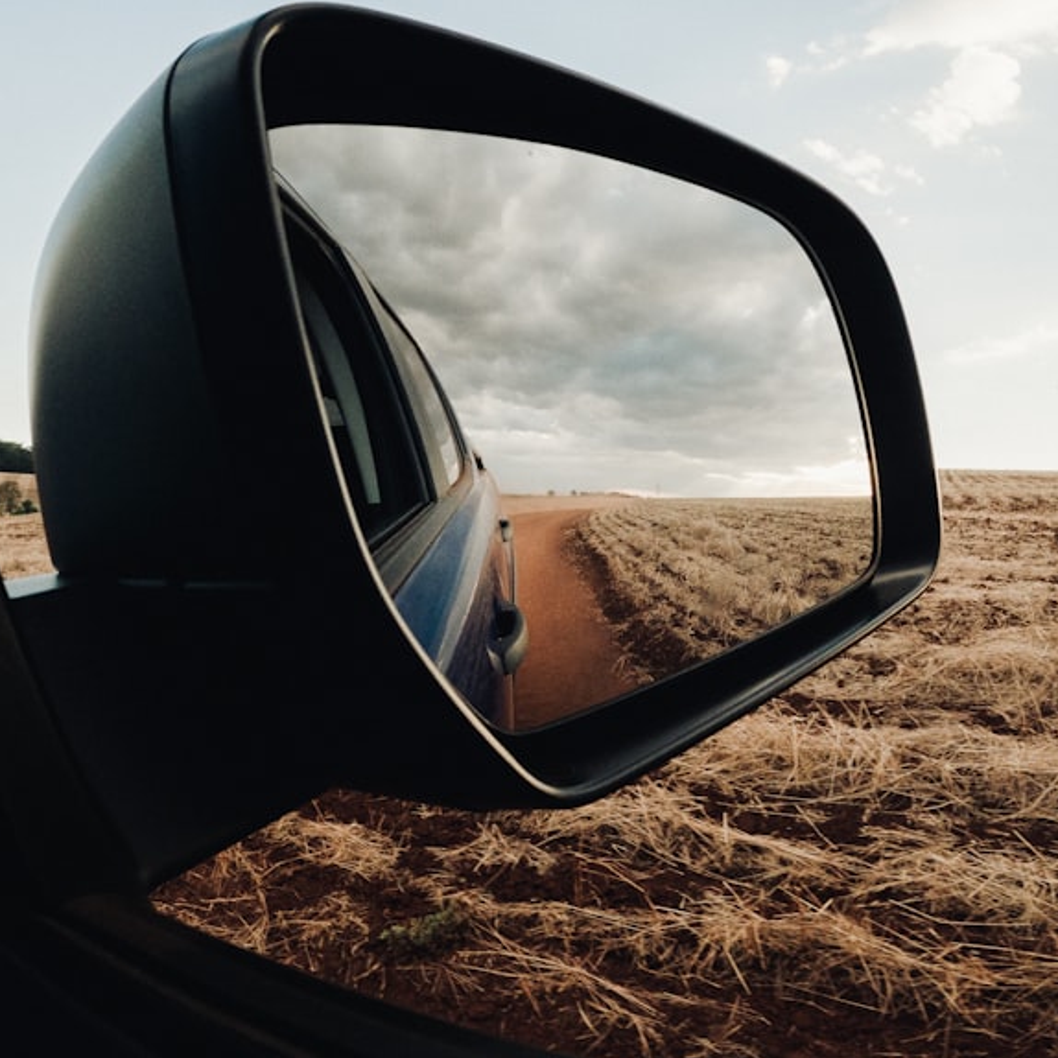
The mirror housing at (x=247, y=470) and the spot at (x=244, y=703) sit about 65 mm from each other.
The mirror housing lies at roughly 314 mm from the camera.
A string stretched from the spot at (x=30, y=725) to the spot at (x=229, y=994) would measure 85 mm.
